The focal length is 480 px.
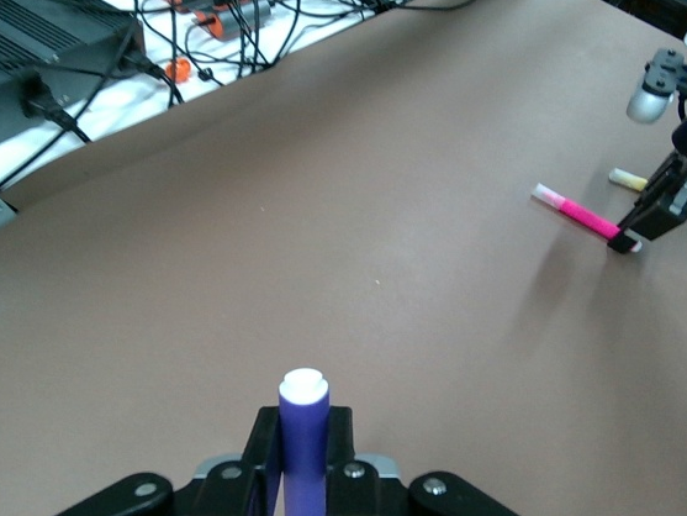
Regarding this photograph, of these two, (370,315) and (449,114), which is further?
(449,114)

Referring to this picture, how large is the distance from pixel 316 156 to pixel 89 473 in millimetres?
361

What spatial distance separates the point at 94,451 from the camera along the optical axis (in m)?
0.30

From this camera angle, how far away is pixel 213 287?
395 mm

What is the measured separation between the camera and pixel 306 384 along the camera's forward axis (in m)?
0.15

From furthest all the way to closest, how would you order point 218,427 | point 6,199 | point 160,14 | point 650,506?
point 160,14 → point 6,199 → point 650,506 → point 218,427

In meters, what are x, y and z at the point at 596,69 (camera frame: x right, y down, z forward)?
(0.432, -0.321, 0.818)

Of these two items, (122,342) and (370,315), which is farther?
(370,315)

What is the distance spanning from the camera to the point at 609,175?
624 mm

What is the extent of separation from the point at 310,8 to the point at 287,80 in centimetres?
21.5

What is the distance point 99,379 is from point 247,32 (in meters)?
0.50

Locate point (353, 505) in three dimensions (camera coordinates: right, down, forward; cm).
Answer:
(0.2, 5.4, 10.4)

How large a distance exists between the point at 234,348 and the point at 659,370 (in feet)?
1.27

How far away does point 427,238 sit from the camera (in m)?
0.48

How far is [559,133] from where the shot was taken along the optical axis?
66.4cm

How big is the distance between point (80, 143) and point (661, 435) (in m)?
0.59

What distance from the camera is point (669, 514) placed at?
0.36m

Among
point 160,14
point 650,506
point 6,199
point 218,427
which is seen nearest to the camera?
point 218,427

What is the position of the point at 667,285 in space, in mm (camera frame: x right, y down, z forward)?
(351, 30, 521)

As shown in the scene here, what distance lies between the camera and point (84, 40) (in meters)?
0.49

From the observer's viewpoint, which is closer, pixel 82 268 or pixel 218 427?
pixel 218 427

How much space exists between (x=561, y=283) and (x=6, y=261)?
0.50m

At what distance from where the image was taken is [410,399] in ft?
1.23
